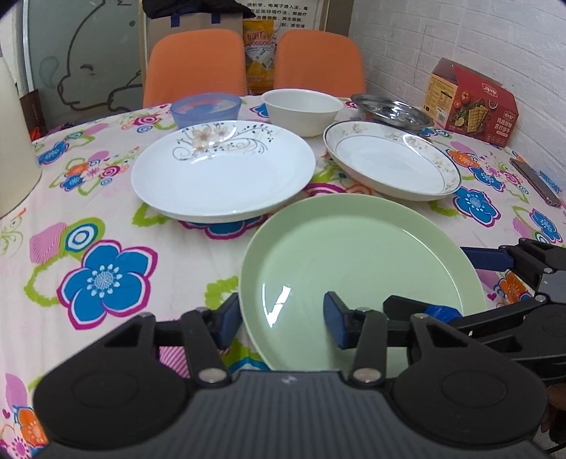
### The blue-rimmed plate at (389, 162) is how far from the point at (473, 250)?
179 mm.

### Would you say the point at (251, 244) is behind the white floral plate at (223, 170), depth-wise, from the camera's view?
No.

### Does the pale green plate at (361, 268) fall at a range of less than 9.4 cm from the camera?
No.

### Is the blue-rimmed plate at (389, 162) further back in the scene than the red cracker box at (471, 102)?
No.

